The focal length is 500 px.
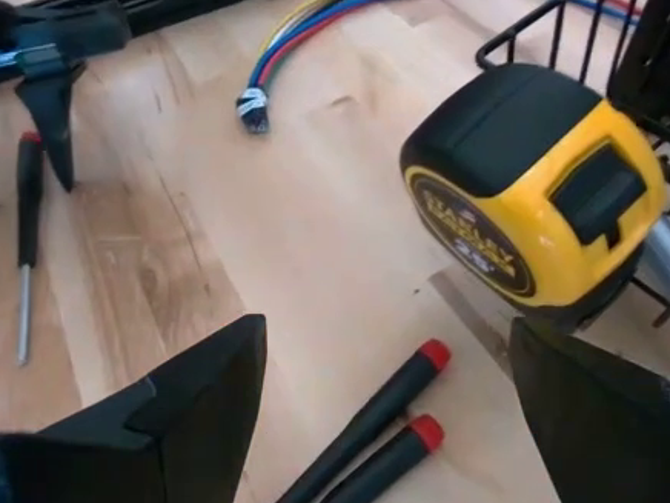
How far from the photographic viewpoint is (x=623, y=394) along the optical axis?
6.9 cm

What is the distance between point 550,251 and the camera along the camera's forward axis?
0.450ft

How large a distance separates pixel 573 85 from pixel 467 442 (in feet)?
0.49

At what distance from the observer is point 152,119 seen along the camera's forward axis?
35.7 centimetres

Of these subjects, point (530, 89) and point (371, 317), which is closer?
point (530, 89)

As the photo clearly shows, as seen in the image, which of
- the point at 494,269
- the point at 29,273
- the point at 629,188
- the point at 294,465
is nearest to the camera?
the point at 629,188

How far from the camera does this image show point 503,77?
152mm

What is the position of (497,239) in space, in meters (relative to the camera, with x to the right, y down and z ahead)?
(0.050, -0.004, 0.151)

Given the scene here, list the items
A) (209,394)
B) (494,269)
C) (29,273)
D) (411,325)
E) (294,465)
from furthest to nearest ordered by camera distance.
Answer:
1. (29,273)
2. (411,325)
3. (294,465)
4. (494,269)
5. (209,394)

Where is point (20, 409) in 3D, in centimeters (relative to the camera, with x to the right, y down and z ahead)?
(-15.0, 7.5, 23.7)

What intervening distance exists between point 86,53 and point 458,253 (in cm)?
22.8

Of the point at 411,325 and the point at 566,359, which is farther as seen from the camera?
the point at 411,325

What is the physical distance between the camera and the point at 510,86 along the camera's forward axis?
0.15 meters

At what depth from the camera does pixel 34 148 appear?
0.33m

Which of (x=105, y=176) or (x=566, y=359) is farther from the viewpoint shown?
(x=105, y=176)

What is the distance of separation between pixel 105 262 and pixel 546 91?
24.6 cm

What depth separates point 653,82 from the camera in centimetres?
25.2

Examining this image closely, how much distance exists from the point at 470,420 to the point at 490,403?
1.2 centimetres

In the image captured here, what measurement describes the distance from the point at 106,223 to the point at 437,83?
0.801 ft

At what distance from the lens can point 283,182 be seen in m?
0.31

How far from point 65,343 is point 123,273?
4.7 cm

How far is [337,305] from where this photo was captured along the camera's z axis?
258mm

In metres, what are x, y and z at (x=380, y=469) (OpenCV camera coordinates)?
(0.018, 0.088, 0.200)
